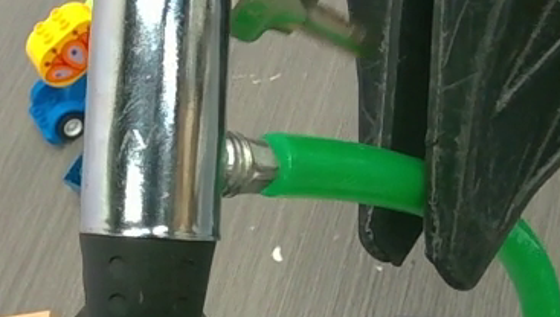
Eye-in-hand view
How much farther away does the point at <212, 310> sit than the point at <241, 20> (inches)? Reply in plain English.

11.1 inches more distance.

Between the point at <139, 124> and the point at <470, 197>, which is further from where the shot was taken? Reply in plain English.

Probably the point at <470, 197>.

Out of the point at <251, 311> and the point at <237, 70>, which is closer in? Reply in plain English.

The point at <251, 311> is the nearer one.

